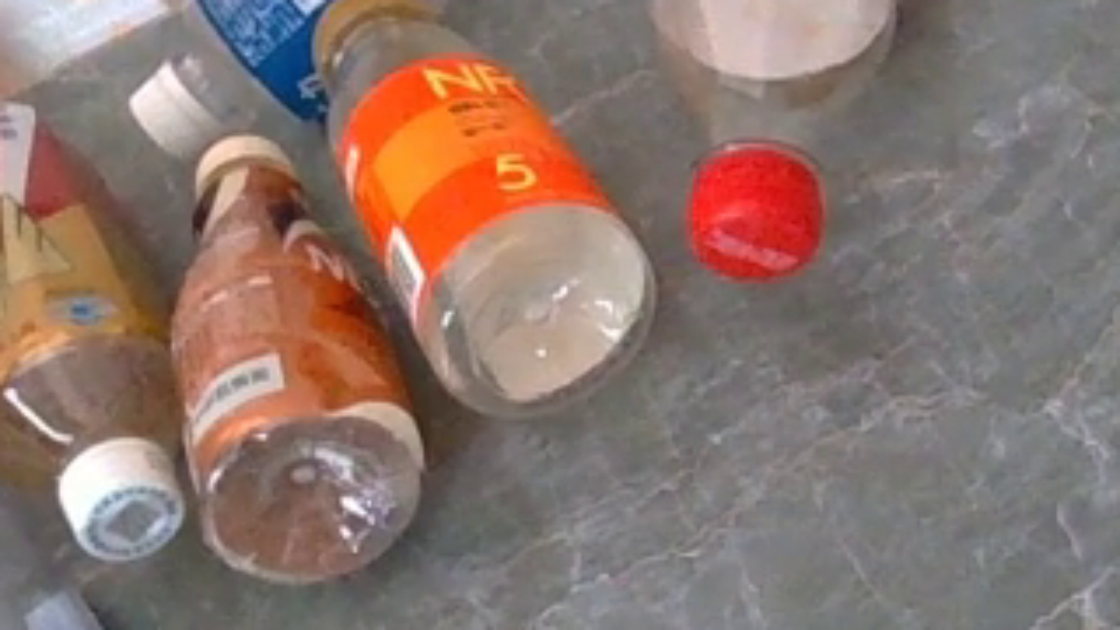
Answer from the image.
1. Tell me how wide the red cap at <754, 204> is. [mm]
About 30 millimetres.
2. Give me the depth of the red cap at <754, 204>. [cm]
About 30.2 centimetres.
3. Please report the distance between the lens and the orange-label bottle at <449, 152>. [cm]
About 33.5 centimetres.
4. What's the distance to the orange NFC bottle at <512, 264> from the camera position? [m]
About 0.316 metres.
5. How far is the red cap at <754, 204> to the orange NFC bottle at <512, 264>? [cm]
About 5.7 centimetres.
